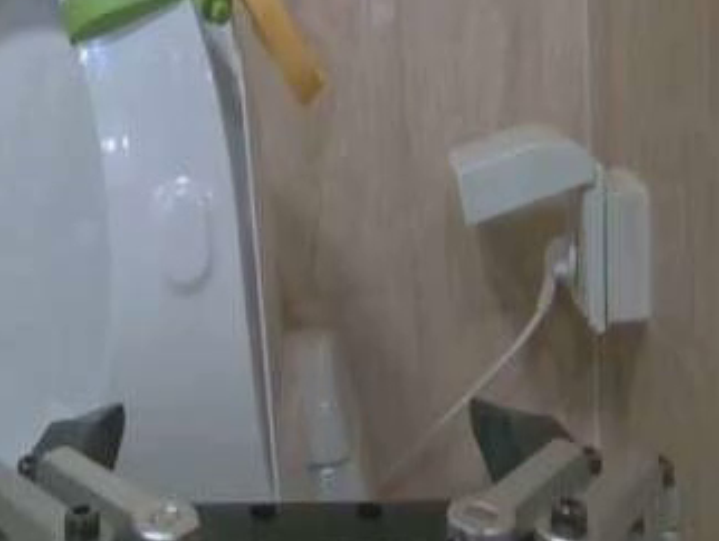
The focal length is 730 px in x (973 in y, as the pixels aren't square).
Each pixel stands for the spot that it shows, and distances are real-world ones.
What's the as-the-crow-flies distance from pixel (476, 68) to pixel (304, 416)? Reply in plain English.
The segment joining pixel (476, 68) and pixel (304, 416) has a length of 33.5 cm.
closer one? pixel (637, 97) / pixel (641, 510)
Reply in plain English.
Between pixel (641, 510) and pixel (637, 97), the nearer to the camera turns out to be pixel (641, 510).
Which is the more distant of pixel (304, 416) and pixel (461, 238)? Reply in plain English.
Of pixel (304, 416) and pixel (461, 238), the more distant from the viewpoint is pixel (461, 238).
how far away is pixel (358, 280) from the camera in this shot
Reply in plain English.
Pixel (358, 280) sits 79.2 cm from the camera.
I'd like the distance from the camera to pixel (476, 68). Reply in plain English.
From the lens, pixel (476, 68) is about 75.9 cm away.
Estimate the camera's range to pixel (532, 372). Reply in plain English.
In camera coordinates, pixel (532, 372) has a depth of 80.3 cm.
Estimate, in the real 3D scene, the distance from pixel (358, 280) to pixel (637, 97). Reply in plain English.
In the real scene, pixel (358, 280) and pixel (637, 97) are separated by 30.6 cm, point to point.
